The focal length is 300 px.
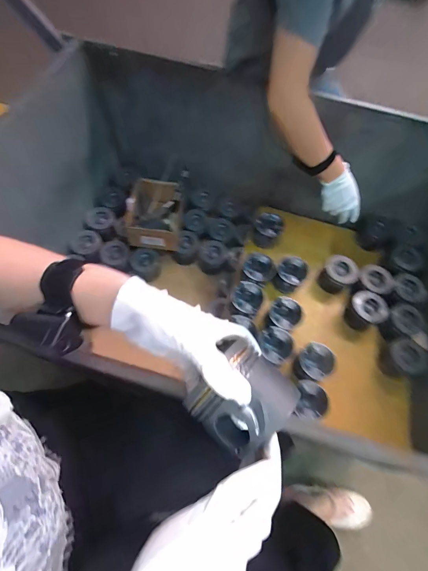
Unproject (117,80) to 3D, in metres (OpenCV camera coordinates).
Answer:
(-0.259, -0.550, 0.799)

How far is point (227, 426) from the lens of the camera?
259mm

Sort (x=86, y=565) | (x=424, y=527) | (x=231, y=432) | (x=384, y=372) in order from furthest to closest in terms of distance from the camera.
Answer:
1. (x=424, y=527)
2. (x=384, y=372)
3. (x=86, y=565)
4. (x=231, y=432)

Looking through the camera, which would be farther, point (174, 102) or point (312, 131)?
point (174, 102)

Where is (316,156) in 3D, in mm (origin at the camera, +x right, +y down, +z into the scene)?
(245, -308, 710)

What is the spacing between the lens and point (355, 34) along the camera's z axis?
81.1 centimetres

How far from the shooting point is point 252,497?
0.728 feet

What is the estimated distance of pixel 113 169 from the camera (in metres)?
1.120

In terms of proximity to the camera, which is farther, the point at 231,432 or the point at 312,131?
the point at 312,131

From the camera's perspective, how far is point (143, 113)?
91.7cm

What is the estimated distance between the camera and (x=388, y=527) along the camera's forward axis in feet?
2.983

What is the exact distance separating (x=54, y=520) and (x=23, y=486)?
0.057 meters

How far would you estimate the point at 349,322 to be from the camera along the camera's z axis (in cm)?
86.1

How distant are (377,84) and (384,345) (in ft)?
5.003

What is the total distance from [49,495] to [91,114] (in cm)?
99.1

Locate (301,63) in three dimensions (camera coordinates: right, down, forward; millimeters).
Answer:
(169, -428, 575)

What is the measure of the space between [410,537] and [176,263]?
109.4cm

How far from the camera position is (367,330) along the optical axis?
836mm

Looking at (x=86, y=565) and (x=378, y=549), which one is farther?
(x=378, y=549)

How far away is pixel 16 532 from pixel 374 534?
1.102 m

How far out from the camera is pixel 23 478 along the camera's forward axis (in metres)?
0.241

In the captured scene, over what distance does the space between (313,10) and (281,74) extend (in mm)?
157

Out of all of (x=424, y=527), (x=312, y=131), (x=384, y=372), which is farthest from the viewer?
(x=424, y=527)
